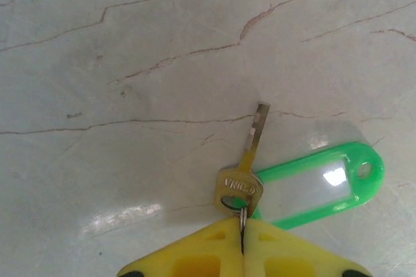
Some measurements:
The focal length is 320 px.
(1) What forward advance puts the fingertips level with the key @ 249,164, in centimetres?
Solution: 1.2 centimetres
(2) Sideways move to line up with the key @ 249,164, please. Measure in centimetres.
Solution: Right 0.2 centimetres
(3) Where is the key @ 249,164 vertically relative to where my hand is pointing, in the wrist camera image, in centimetres?
Solution: Up 1.7 centimetres
